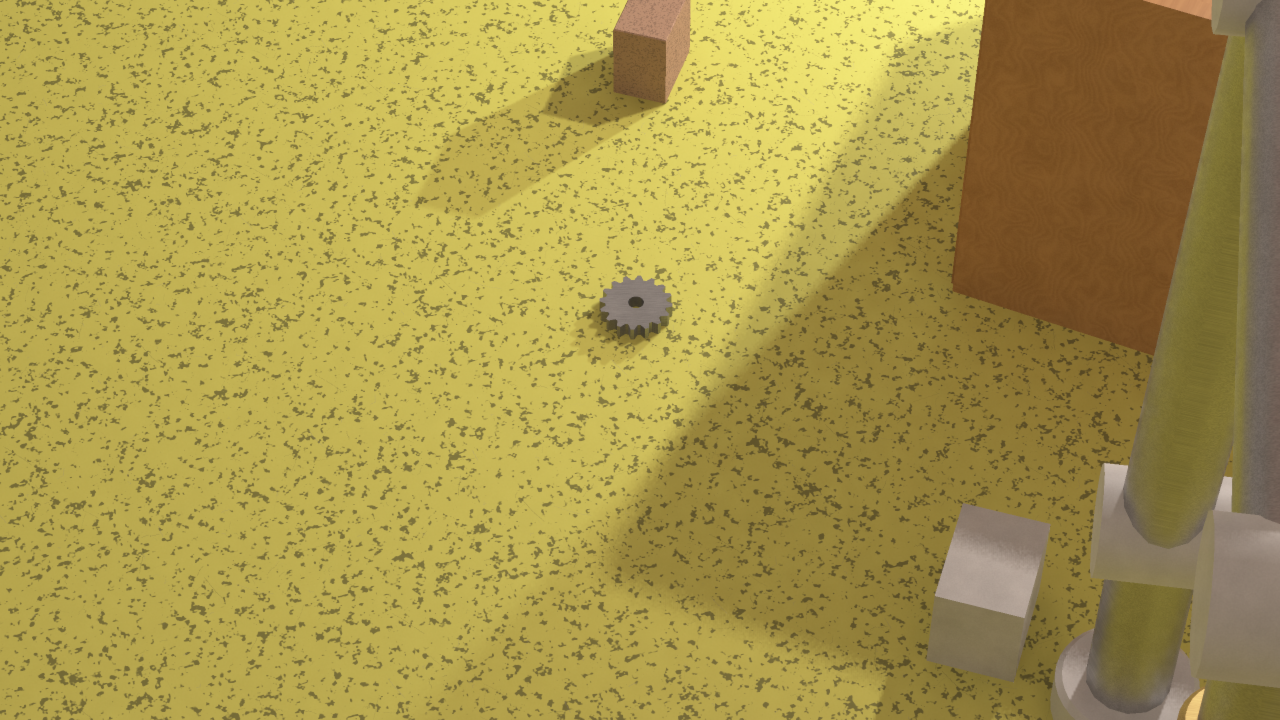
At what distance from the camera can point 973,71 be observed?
2.24 metres

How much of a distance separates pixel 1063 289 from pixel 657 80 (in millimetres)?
360

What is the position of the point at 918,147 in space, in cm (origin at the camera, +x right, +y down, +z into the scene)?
(20.7, -15.8, 218.2)

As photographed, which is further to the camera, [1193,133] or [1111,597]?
[1193,133]

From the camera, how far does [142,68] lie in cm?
223.7

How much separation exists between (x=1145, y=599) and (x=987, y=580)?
0.14m

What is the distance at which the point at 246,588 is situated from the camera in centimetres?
190.9

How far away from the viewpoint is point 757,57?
2.25m

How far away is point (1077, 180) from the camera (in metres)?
1.96

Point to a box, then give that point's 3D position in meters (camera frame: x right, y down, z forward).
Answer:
[650,47], at (0.008, -0.231, 2.174)

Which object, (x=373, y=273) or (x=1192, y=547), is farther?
(x=373, y=273)

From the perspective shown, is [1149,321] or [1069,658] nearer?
[1069,658]

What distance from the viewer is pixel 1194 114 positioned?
1875 mm

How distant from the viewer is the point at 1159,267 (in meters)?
1.98

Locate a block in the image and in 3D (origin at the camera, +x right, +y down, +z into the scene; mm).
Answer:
[987,592], at (216, 144, 1824)

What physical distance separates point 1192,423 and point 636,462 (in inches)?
20.11

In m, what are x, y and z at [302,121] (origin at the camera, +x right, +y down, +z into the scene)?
(-0.252, -0.178, 2.199)

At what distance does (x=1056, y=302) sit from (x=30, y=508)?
2.347 feet

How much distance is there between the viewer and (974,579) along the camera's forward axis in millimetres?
1830
